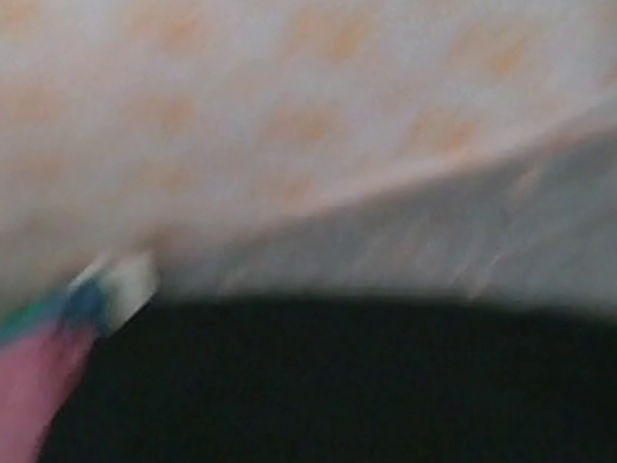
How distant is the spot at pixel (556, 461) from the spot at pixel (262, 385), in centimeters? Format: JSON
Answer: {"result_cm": 20.6}
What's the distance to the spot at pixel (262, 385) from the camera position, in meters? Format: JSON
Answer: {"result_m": 0.554}
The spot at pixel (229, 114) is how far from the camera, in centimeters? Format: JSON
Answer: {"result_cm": 53.3}
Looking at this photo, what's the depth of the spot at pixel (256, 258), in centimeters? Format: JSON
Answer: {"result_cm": 66.0}
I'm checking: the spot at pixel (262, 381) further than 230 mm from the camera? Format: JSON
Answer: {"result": true}
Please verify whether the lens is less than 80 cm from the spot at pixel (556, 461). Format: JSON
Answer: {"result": true}
